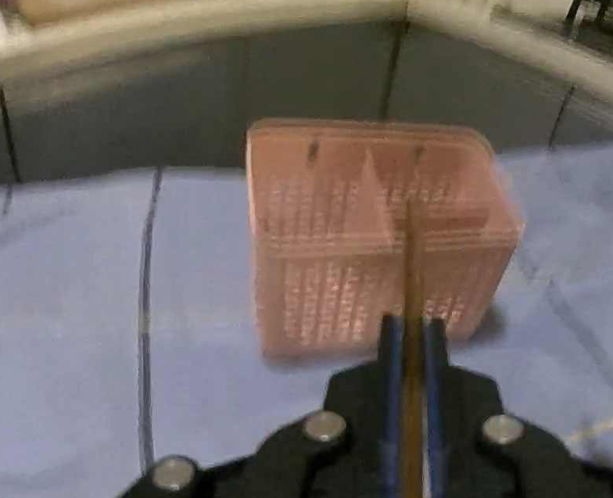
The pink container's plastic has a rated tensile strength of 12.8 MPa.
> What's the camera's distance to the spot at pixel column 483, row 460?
2.7 inches.
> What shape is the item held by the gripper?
Long, thin and straight
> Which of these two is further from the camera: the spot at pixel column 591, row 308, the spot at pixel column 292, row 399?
The spot at pixel column 591, row 308.
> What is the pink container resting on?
The pink container is on a pale blue surface.
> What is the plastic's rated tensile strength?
The plastic's rated tensile strength is 12.8 MPa.
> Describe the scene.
A pink plastic basket with perforated sides and divided compartments stands on a pale blue surface marked with dark lines. In front of it, a black gripper holds a thin brown stick upright in the view. A dark grey panel with a cream-coloured edge runs behind them, and the image is slightly blurred.
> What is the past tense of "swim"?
Swam
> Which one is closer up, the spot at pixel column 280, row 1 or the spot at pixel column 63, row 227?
The spot at pixel column 63, row 227.
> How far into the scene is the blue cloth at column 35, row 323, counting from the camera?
12.0 inches.
